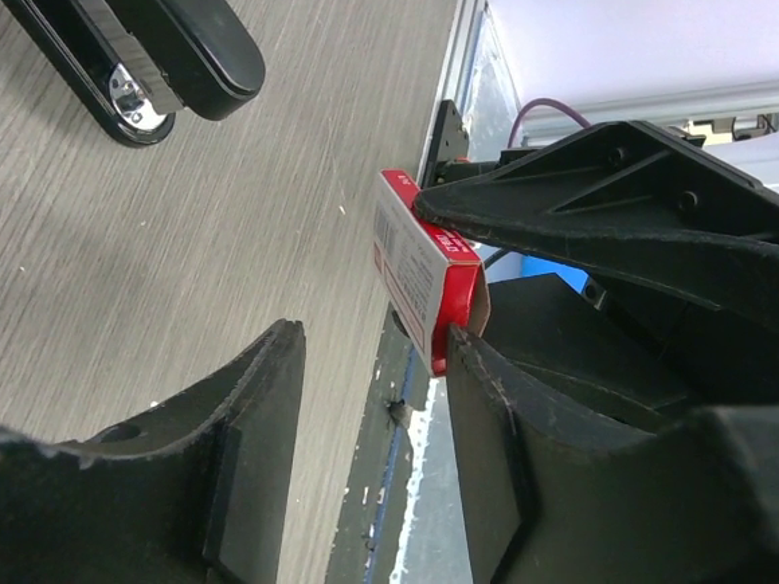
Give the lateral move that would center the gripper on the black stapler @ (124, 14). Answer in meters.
Looks like 0.082 m left.

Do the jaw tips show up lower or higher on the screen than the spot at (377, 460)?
The jaw tips are higher in the photo.

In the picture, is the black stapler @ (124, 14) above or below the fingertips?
The black stapler @ (124, 14) appears above the fingertips in the picture.

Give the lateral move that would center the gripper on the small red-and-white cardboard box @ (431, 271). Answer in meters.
Looks like 0.016 m right.

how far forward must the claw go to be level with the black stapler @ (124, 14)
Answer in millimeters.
93 mm forward.

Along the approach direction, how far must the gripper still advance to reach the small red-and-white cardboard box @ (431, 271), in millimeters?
I'd say 8 mm.

